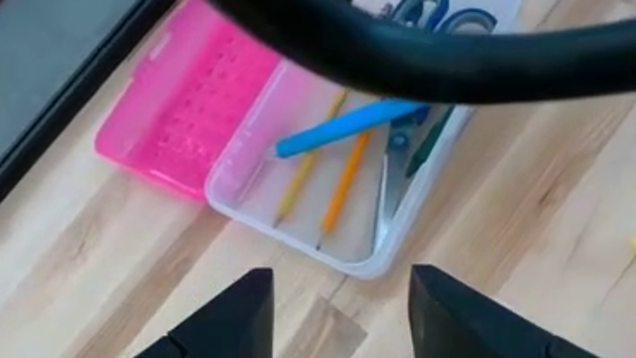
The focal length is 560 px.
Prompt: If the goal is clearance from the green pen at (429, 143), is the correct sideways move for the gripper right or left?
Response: left

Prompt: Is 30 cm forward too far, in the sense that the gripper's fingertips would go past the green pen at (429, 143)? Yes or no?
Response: yes

